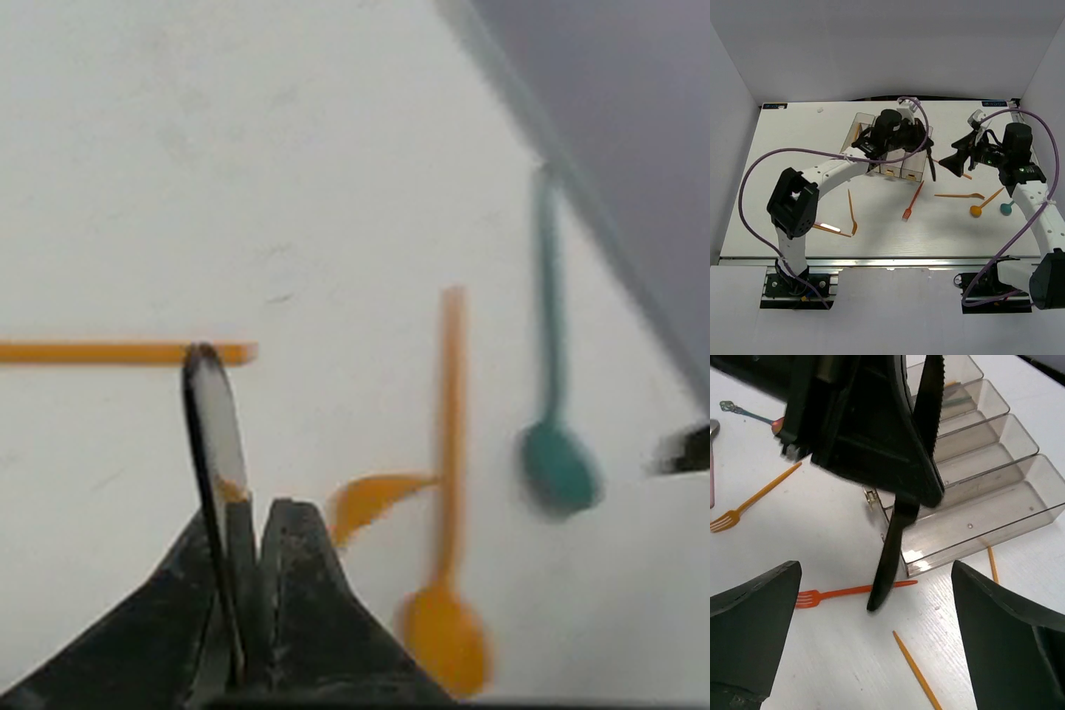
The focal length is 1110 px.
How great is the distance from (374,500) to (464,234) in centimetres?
14.1

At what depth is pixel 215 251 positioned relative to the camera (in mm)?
412

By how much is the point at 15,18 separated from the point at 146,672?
1.149ft

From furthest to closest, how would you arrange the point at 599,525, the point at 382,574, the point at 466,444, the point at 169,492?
1. the point at 599,525
2. the point at 466,444
3. the point at 382,574
4. the point at 169,492

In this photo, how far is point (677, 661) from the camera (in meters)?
0.51

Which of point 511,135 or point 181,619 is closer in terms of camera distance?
point 181,619

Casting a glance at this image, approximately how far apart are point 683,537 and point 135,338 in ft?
0.97

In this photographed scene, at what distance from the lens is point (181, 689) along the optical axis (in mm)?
81

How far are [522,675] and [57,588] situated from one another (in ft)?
0.67

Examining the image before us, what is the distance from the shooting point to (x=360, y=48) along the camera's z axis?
49.2 centimetres

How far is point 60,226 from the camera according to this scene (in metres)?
0.38

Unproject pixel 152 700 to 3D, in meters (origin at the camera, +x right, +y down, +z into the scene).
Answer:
(-0.015, 0.025, 0.078)

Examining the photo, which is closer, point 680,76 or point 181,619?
point 181,619

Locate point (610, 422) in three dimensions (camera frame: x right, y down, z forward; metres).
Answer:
(0.120, 0.032, 0.527)

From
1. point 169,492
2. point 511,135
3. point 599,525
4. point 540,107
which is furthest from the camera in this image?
point 540,107

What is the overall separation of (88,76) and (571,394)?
0.26 meters

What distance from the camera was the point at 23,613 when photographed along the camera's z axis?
32.9cm

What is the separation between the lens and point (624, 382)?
54.1 cm

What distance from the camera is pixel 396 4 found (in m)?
0.52

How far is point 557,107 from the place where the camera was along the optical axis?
624mm

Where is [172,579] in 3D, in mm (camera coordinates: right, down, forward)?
(-18, 22, 109)

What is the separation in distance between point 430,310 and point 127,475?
0.539 ft
